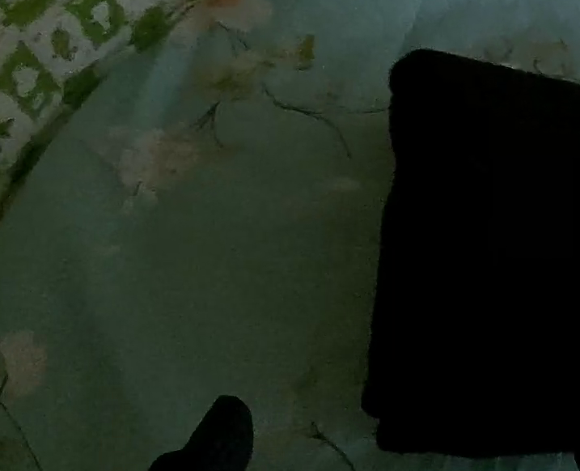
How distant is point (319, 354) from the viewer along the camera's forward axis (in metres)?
0.204

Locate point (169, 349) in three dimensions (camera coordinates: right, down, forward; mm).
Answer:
(-56, 50, 218)

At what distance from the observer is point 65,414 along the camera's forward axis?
20.7cm

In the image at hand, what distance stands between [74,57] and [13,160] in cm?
8.2

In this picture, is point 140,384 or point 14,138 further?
point 14,138

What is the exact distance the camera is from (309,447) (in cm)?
18.4

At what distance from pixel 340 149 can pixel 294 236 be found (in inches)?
2.24

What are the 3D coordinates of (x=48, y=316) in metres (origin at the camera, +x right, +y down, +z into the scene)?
(-0.128, 0.039, 0.237)

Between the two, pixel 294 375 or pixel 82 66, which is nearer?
pixel 294 375

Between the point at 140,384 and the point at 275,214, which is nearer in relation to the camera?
the point at 140,384

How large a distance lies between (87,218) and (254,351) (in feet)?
0.423

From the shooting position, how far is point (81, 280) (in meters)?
0.246

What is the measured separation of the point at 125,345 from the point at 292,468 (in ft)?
0.314

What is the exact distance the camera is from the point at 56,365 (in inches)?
8.72

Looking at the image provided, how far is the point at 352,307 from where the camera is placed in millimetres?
212

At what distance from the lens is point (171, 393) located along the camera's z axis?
0.206 meters

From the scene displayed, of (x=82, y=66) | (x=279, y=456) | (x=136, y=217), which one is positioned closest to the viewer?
(x=279, y=456)

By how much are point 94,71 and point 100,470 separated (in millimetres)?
268

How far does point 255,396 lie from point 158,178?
5.38 inches

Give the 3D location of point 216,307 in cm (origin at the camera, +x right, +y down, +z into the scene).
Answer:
(-3.4, 3.2, 22.5)

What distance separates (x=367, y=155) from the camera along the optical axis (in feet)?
0.834

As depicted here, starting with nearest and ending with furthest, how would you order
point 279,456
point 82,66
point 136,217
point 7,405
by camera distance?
point 279,456 < point 7,405 < point 136,217 < point 82,66

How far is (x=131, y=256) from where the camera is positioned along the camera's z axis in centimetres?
24.9
